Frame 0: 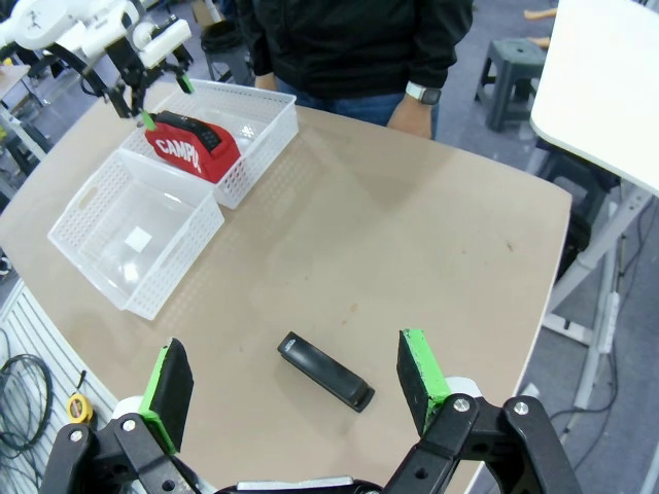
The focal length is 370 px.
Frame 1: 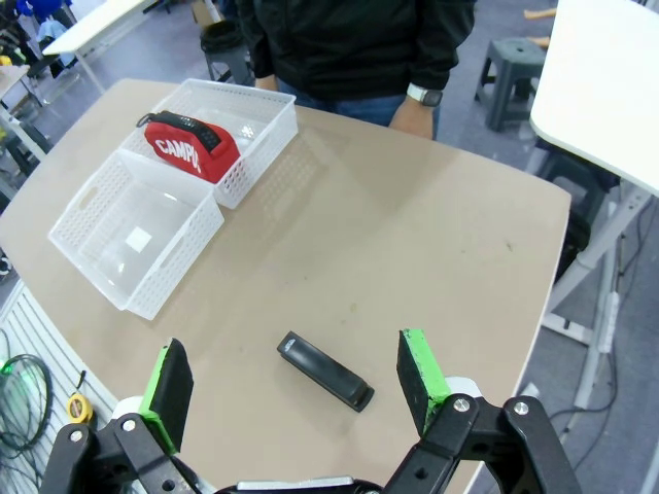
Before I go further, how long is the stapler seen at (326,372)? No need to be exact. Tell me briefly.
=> Around 12 centimeters long.
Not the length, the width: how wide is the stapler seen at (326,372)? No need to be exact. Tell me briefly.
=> roughly 3 centimeters
